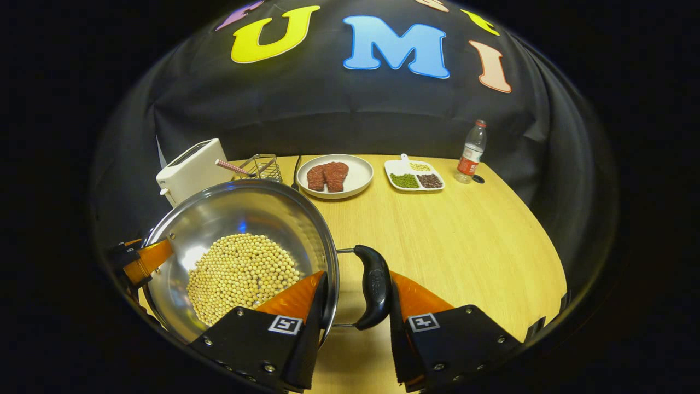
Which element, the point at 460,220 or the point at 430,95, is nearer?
the point at 460,220

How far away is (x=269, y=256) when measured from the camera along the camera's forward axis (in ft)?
0.67

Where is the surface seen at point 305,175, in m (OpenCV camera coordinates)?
(-0.126, -0.079, 0.469)

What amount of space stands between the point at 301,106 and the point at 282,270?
0.53 m

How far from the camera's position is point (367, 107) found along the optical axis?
0.48 metres

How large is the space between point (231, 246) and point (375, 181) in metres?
0.39

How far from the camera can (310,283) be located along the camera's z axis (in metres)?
0.11

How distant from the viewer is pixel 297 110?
47.9 centimetres

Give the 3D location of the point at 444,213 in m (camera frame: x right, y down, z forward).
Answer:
(0.220, 0.032, 0.372)

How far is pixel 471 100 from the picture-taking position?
408 millimetres

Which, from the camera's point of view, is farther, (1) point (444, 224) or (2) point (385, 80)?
(2) point (385, 80)

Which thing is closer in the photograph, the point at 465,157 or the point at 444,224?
the point at 444,224

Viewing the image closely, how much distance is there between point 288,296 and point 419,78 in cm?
63.7

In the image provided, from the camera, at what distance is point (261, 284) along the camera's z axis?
173 mm

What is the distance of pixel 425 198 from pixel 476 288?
272 millimetres

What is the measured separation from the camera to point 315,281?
0.11 meters

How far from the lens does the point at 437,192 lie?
43.4cm
